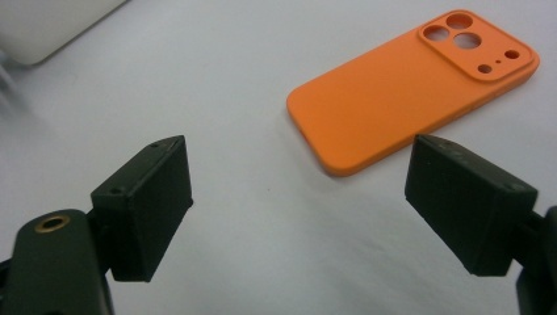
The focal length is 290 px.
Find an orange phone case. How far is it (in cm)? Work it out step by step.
Pixel: (434, 74)
Edges: (308, 140), (506, 33)
Size in pixels = √((506 - 308)² + (140 - 33)²) = 225 px
True size ≈ 14.9 cm
Depth = focal length × true size / size in pixels = 290 × 14.9 / 225 = 19.2 cm
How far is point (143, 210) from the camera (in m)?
0.073
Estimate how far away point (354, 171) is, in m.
0.170
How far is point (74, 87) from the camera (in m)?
0.279
